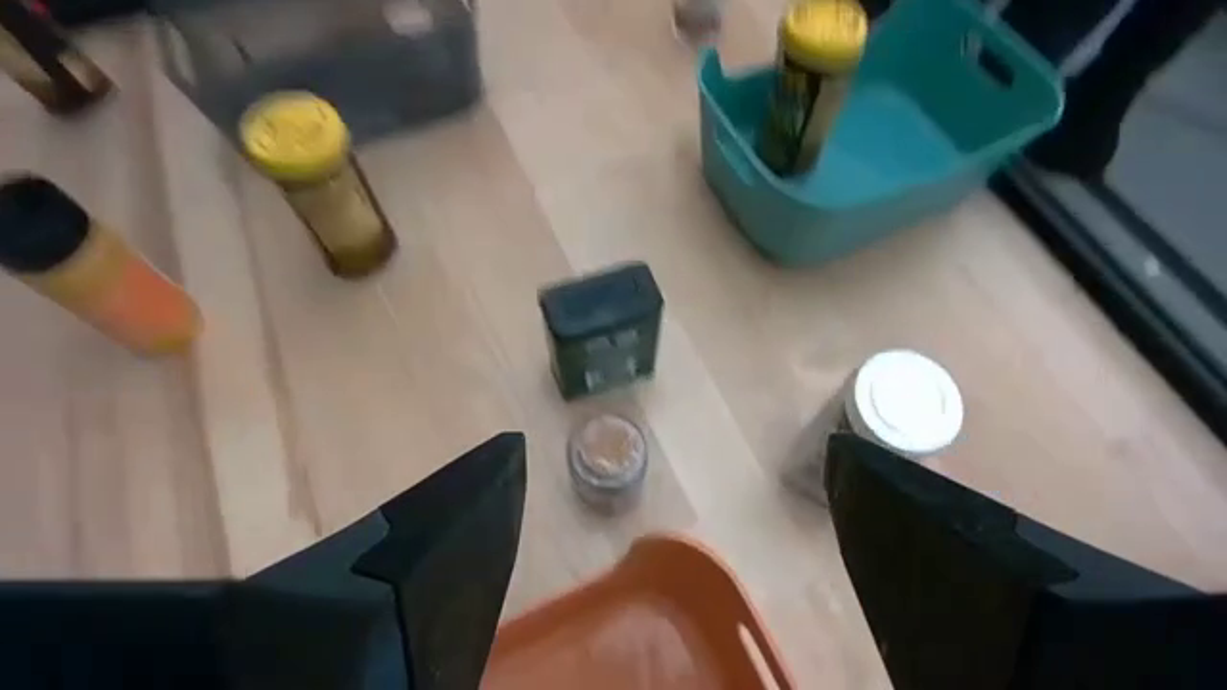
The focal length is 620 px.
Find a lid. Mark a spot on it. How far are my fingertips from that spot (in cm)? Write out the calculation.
Where the fingertips would meet: at (676, 454), depth: about 10.9 cm
Lid: at (292, 125), depth: about 31.4 cm
Ahead = object depth - fingertip depth = 31.4 - 10.9 = 20.5 cm
Right of the fingertips: about -17.6 cm
Down from the fingertips: about -13.3 cm
Distance = sqrt(ahead^2 + right^2 + down^2) = sqrt(20.5^2 + (-17.6)^2 + (-13.3)^2) = 30.1 cm
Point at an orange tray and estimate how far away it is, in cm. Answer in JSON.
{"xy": [658, 629], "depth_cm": 30.6}
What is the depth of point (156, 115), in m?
0.462
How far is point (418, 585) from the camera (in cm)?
6.2
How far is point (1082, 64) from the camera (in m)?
1.348
